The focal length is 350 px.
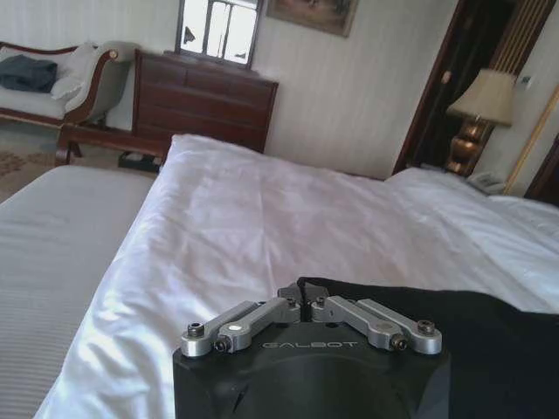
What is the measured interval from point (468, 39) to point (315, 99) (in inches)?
59.59

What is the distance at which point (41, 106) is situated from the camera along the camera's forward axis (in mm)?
2514

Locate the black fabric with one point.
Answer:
[489,349]

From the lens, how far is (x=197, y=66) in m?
2.773

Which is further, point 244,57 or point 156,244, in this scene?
point 244,57

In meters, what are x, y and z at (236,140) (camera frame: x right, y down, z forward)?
(-0.401, -0.662, 3.080)

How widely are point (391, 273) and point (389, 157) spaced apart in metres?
3.204

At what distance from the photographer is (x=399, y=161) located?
377.4cm

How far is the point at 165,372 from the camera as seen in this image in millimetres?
481

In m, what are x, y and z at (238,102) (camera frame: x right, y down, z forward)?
(-0.368, -0.953, 2.936)

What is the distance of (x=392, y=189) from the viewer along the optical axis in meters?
1.710

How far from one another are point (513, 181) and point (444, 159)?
1264 millimetres

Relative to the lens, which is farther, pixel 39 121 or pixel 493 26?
pixel 493 26

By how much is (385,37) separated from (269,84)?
4.383 ft

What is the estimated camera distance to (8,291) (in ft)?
2.512

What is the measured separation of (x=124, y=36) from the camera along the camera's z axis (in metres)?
3.026

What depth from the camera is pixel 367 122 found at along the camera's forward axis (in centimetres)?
365.6

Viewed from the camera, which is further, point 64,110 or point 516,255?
point 64,110
